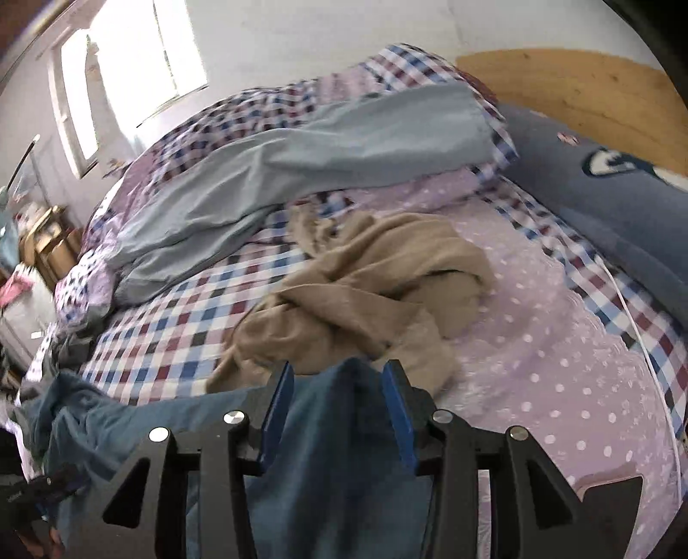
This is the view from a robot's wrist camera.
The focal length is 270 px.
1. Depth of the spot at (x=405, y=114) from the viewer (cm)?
41.7 centimeters
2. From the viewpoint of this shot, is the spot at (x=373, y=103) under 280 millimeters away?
no
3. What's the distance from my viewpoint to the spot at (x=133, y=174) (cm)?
60.1 centimeters
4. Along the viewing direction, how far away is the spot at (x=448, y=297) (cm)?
23.3 centimeters
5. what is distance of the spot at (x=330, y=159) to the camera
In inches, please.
18.4 inches
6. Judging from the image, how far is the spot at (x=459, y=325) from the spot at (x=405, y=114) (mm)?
430 millimeters
